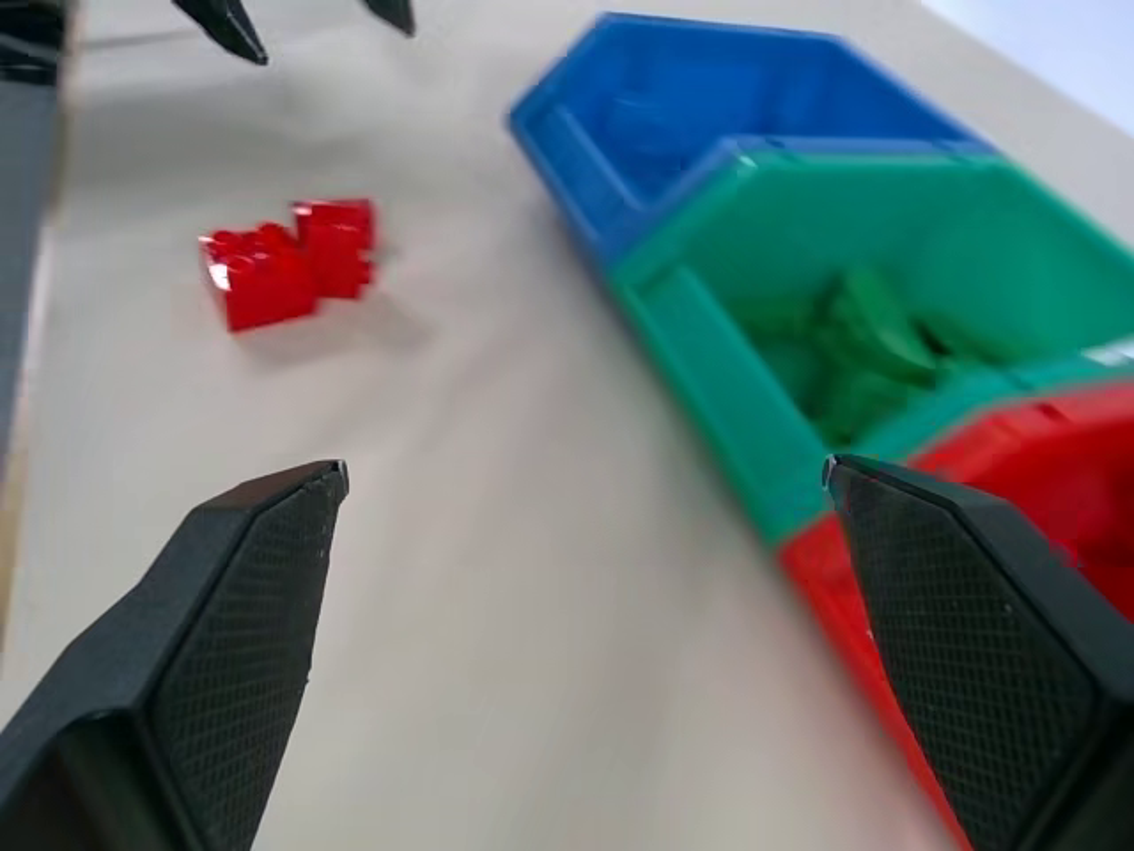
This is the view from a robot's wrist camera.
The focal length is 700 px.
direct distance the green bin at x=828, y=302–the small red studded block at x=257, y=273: 219 mm.
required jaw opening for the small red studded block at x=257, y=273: 32 mm.
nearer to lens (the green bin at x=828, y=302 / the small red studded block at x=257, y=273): The small red studded block.
